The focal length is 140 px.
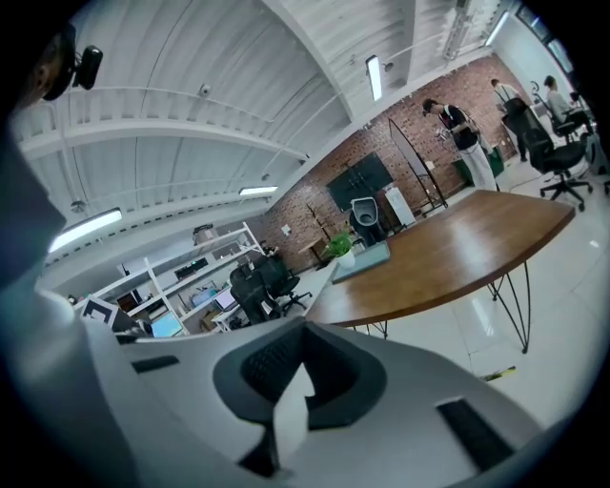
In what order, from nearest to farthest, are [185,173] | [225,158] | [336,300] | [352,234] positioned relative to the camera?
[336,300], [185,173], [225,158], [352,234]

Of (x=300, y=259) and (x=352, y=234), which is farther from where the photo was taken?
(x=300, y=259)

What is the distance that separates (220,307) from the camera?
183.3 centimetres

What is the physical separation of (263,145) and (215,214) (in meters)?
2.095

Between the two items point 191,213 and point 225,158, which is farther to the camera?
point 191,213

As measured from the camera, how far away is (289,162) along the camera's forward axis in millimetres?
3711

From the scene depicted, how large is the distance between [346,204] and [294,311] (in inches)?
91.98

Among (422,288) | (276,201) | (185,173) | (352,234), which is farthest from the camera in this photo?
(276,201)

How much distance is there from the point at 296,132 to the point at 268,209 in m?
2.897

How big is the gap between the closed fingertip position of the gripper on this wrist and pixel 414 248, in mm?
652

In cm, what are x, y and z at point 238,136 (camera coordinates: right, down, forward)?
(-96.9, -156.1, 174.5)

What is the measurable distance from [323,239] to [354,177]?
207.6 centimetres

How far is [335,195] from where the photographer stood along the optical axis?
293.0 cm

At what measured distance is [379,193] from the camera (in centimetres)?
301.2

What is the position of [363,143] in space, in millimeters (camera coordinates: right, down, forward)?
(1435, -2391, 2945)

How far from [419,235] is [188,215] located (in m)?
3.892

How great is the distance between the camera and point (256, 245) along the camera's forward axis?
10.042 ft

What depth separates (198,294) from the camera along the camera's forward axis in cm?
192.4

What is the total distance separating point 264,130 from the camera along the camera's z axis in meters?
2.107

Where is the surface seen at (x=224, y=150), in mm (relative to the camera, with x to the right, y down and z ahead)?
(-1337, -1543, 1992)

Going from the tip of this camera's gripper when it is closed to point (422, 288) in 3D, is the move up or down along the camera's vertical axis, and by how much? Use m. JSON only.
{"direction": "down", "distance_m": 0.078}

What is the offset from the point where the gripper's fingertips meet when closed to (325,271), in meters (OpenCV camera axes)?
(0.552, 0.697, 3.531)

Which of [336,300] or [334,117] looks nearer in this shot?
[336,300]

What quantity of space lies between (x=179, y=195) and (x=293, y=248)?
356.6 centimetres

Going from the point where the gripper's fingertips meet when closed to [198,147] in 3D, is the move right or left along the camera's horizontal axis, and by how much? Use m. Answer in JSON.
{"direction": "left", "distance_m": 1.531}

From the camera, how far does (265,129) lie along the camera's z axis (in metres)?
2.096

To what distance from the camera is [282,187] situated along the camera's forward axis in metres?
4.356
